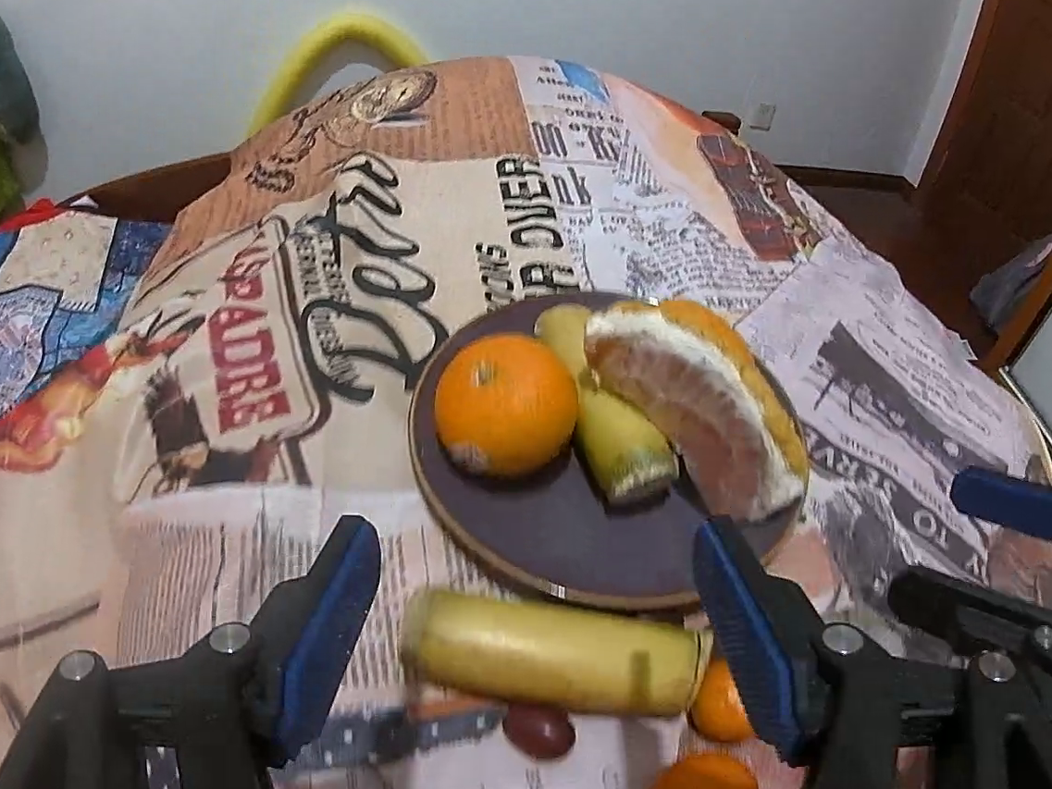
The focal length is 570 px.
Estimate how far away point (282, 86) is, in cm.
115.5
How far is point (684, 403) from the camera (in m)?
0.23
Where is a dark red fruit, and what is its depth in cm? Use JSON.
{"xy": [538, 732], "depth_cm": 16.9}
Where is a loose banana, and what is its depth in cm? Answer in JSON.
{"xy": [552, 662], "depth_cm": 17.5}
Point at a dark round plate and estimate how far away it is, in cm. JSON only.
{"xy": [538, 533], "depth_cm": 23.3}
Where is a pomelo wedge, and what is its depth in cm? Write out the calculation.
Pixel: (710, 412)
Opposite edges: (667, 438), (756, 358)
Span in pixels = √((756 − 667)² + (438 − 358)²) = 120 px
Physical span ≈ 5.2 cm
Depth = focal length × physical span ÷ span in pixels = 570 × 5.2 ÷ 120 = 24.7 cm
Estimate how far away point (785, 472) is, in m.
0.22
